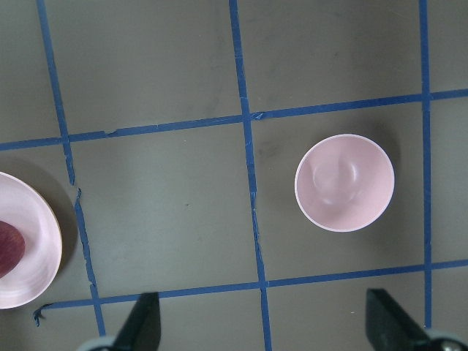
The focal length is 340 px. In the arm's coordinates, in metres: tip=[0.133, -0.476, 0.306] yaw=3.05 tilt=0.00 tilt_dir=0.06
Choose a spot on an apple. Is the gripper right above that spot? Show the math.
Apple: pixel (12, 241)
Going straight down, the gripper lands at: (246, 195)
Gap right in the image ~ -0.305 m
Gap up in the image ~ -0.049 m
Image right, in the arm's axes = (cos(yaw), sin(yaw)) = (cos(3.05), sin(3.05)) = (-0.996, 0.091)
Image up, in the arm's axes = (-sin(yaw), cos(yaw)) = (-0.091, -0.996)
Move = gap right * image right + gap up * image up = -0.305 * (-0.996, 0.091) + (-0.049) * (-0.091, -0.996) = (0.308, 0.021) m
Goal = tip + move = (0.133, -0.476) + (0.308, 0.021) = (0.441, -0.455) m
Distance to move = sqrt(0.308**2 + 0.021**2) = 0.309 m
Lined up (within 0.02 m)? 0.309 >= 0.02, so no
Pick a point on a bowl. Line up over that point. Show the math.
Bowl: pixel (345, 177)
Going straight down, the gripper lands at: (246, 195)
Gap right in the image ~ 0.131 m
Gap up in the image ~ 0.023 m
Image right, in the arm's axes = (cos(yaw), sin(yaw)) = (cos(3.05), sin(3.05)) = (-0.996, 0.091)
Image up, in the arm's axes = (-sin(yaw), cos(yaw)) = (-0.091, -0.996)
Move = gap right * image right + gap up * image up = 0.131 * (-0.996, 0.091) + 0.023 * (-0.091, -0.996) = (-0.133, -0.011) m
Goal = tip + move = (0.133, -0.476) + (-0.133, -0.011) = (0.000, -0.487) m
Distance to move = sqrt((-0.133)**2 + (-0.011)**2) = 0.133 m
Lined up before the move (within 0.02 m)? 0.133 >= 0.02, so no
